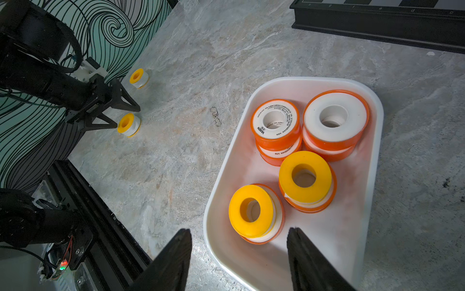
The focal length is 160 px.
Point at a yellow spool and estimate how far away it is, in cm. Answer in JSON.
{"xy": [301, 161], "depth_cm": 20.0}
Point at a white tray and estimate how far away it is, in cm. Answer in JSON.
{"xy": [336, 227], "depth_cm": 20.0}
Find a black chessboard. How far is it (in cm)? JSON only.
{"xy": [425, 23], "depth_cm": 23.0}
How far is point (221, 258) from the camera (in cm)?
18.1
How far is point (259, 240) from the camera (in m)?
0.197
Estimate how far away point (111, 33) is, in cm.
58.2
